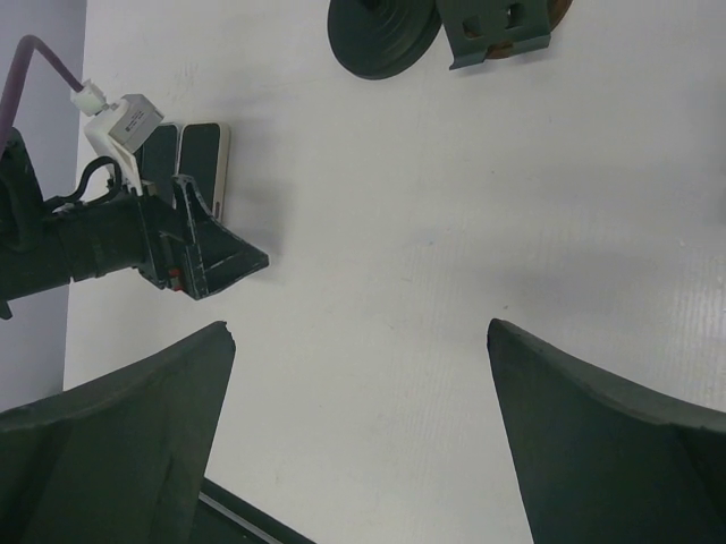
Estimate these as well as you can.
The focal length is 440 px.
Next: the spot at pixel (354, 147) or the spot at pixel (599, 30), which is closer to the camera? The spot at pixel (599, 30)
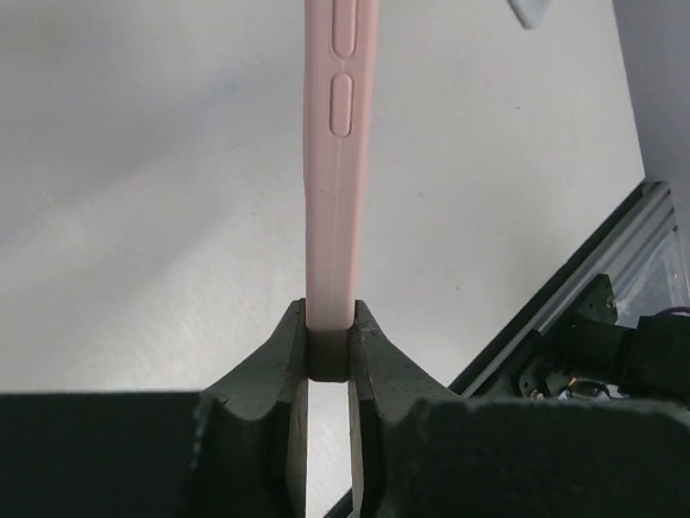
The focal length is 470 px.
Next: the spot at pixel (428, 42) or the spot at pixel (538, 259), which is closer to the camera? The spot at pixel (428, 42)
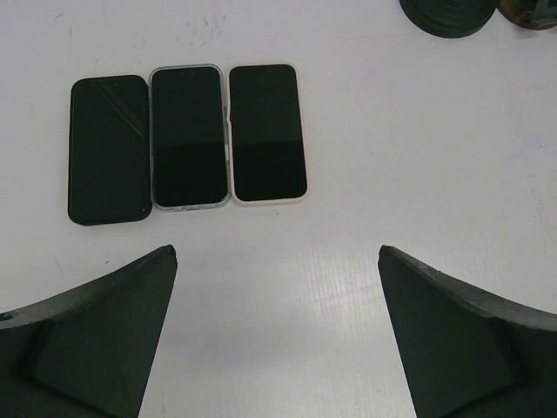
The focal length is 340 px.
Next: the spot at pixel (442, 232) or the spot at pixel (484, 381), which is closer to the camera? The spot at pixel (484, 381)
